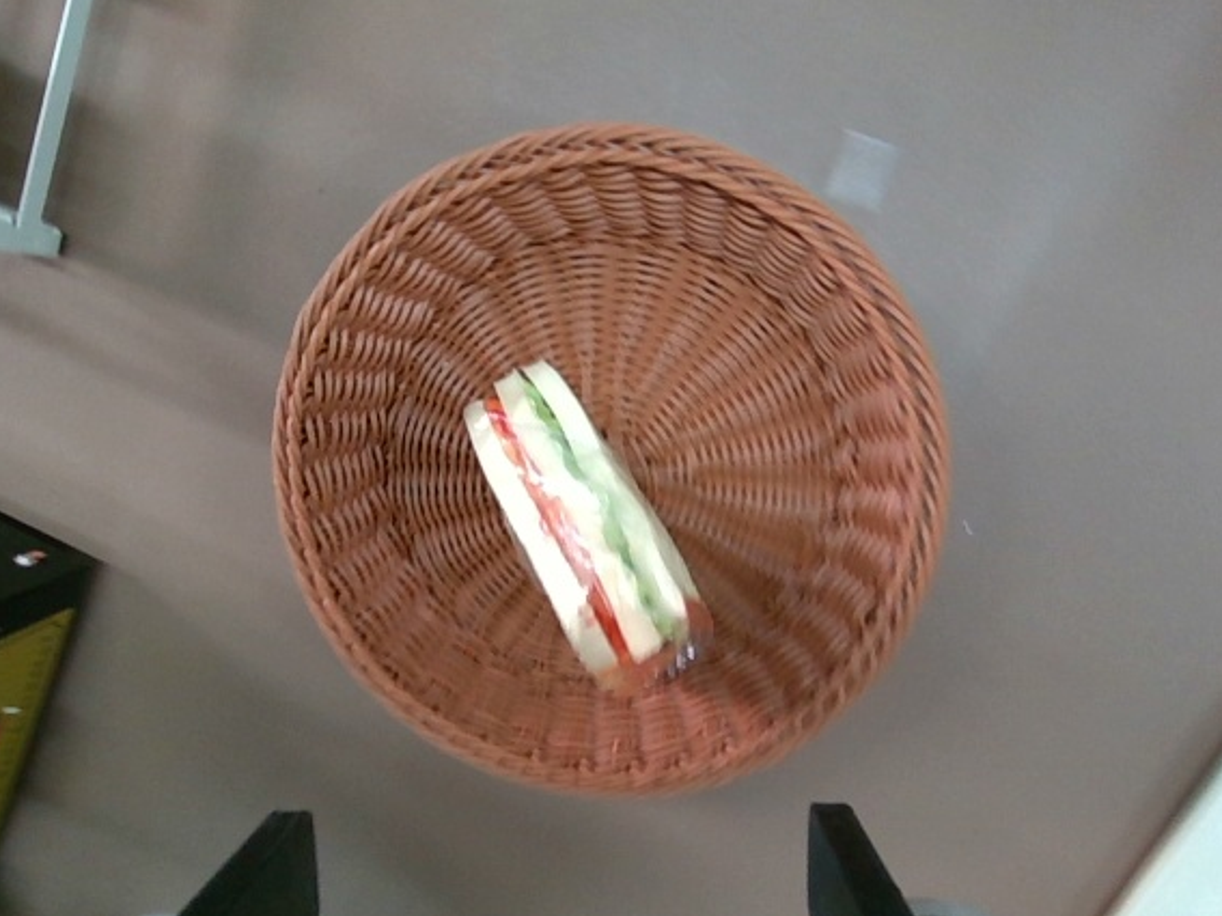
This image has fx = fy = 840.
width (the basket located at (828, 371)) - 29 centimeters.
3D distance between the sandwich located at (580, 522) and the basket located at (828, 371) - 14 centimeters.
